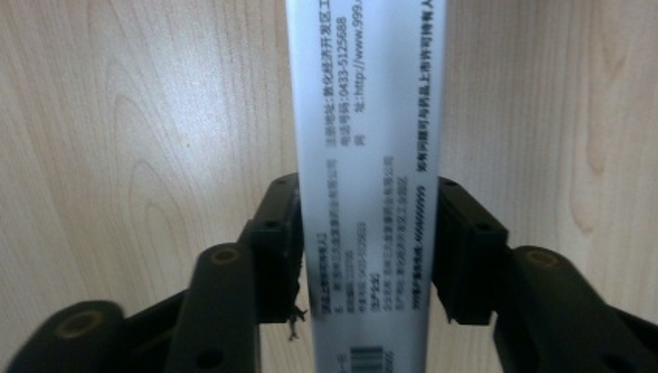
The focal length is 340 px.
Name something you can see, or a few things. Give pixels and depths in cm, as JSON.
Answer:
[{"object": "carton", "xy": [365, 117], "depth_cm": 6.9}]

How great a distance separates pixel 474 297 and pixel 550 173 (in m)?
0.127

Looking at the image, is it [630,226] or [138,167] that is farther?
[630,226]

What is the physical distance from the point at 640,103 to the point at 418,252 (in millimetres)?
163

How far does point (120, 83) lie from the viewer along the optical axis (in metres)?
0.148

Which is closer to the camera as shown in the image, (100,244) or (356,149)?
(356,149)

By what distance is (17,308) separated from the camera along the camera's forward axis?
0.599ft

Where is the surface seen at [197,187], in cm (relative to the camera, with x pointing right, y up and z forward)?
(-6.4, -0.1, 16.5)

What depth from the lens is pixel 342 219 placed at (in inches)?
2.99

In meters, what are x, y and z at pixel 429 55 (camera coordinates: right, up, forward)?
(0.019, 0.025, 0.065)

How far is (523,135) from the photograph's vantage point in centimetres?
16.4

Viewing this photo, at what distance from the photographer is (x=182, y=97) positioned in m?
0.151

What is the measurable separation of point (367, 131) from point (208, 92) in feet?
0.349

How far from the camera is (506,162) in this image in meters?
0.168

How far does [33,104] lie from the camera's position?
14.9 centimetres

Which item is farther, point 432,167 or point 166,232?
point 166,232

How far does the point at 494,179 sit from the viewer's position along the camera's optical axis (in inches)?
6.73

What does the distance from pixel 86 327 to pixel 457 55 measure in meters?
0.159
